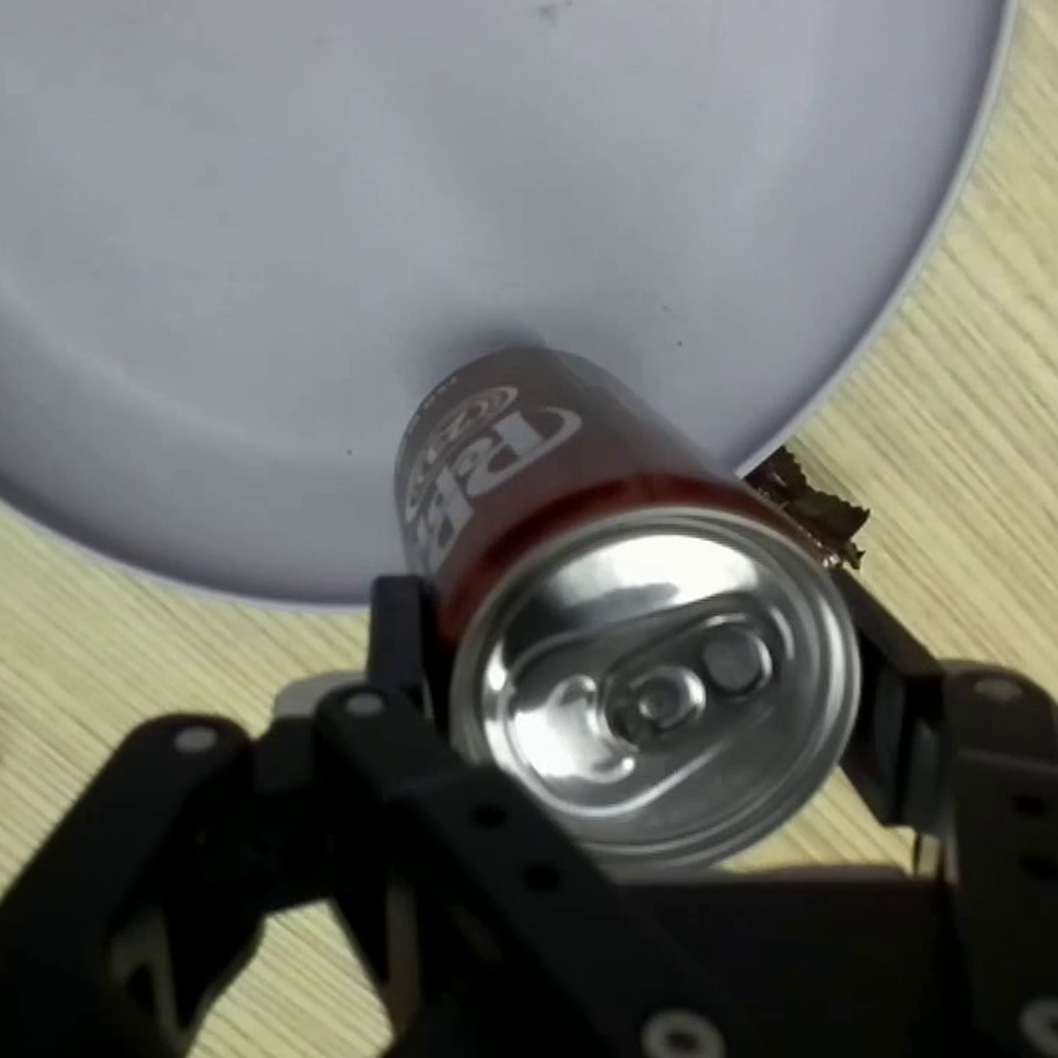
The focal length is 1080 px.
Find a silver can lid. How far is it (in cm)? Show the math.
Position in the image: (657, 651)
Edge pixels: (520, 563), (814, 793)
Size in pixels = sqrt((814 - 520)^2 + (793 - 563)^2) = 373 px
Real size ≈ 5.0 cm
Distance from the camera = focal length * real size / size in pixels = 1080 * 5.0 / 373 = 14.5 cm
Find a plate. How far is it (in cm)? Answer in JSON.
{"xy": [153, 225], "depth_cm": 24.0}
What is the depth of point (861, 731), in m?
0.143
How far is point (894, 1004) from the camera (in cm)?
8.4
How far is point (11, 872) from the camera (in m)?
0.317
